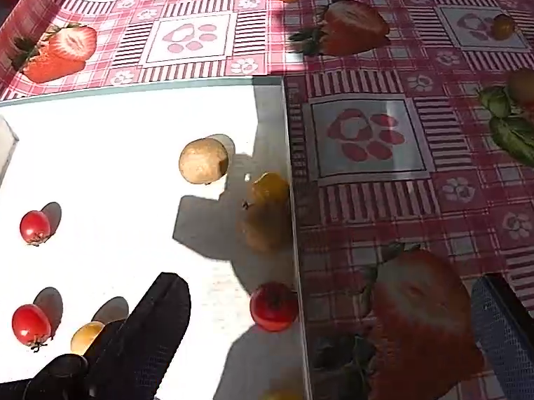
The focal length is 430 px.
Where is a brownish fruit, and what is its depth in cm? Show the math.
Pixel: (202, 162)
Edge pixels: (198, 139), (208, 183)
Apparent size = √((208 − 198)² + (183 − 139)²) = 45 px
Physical size ≈ 2.4 cm
Depth = focal length × physical size / apparent size = 430 × 2.4 / 45 = 22.9 cm
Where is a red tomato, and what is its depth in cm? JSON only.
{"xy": [31, 326], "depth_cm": 16.1}
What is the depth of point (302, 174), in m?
0.252
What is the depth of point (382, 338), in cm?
19.1
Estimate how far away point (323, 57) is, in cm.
31.9
